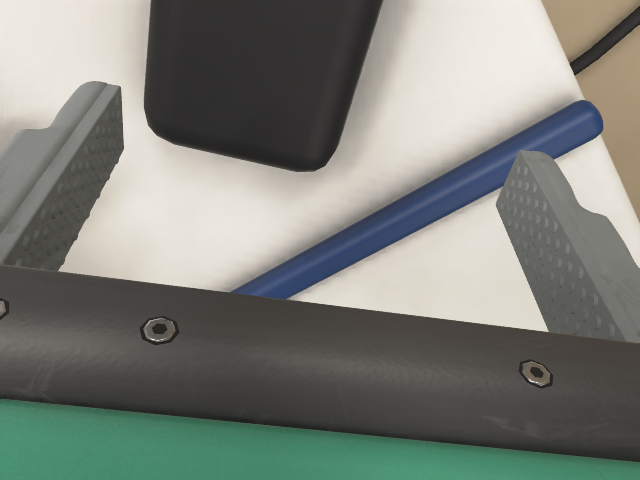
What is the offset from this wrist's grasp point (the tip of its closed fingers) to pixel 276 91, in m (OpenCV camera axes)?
(-0.016, -0.028, 0.044)

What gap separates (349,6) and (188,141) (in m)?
0.079

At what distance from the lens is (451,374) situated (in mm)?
75

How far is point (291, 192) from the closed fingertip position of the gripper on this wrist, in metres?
0.107

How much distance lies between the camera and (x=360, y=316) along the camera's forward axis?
80mm

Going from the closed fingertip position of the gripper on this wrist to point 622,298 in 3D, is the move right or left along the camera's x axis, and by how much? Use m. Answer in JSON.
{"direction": "right", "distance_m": 0.060}

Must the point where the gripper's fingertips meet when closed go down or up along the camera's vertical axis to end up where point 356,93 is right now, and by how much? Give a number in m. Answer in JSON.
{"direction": "up", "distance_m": 0.035}

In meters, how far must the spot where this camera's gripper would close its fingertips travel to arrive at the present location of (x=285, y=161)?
0.065

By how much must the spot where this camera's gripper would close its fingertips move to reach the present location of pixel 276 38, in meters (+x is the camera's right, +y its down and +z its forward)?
(-0.015, -0.043, 0.032)

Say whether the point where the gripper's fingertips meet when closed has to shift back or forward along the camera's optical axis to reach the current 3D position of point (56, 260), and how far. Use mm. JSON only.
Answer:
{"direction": "back", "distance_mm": 45}

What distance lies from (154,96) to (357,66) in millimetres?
76

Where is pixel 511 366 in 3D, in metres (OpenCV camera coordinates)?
(0.026, 0.017, 0.078)

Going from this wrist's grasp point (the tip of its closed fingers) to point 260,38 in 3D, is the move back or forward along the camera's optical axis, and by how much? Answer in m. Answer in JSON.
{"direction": "forward", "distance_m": 0.032}

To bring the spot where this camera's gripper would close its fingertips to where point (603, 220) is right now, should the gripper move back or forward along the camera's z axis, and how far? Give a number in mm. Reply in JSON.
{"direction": "back", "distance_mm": 25}

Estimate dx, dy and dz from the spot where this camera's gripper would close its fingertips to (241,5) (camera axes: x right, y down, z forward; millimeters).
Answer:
(-27, -52, 26)

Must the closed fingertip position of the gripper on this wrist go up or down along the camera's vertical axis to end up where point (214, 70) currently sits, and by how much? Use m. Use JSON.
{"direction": "up", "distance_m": 0.034}

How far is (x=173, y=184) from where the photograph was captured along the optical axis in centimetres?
26.6

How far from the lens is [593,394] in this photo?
7.6 cm

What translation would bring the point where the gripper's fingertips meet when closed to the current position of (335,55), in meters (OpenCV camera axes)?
(0.005, -0.039, 0.036)

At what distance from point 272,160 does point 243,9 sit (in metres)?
0.059
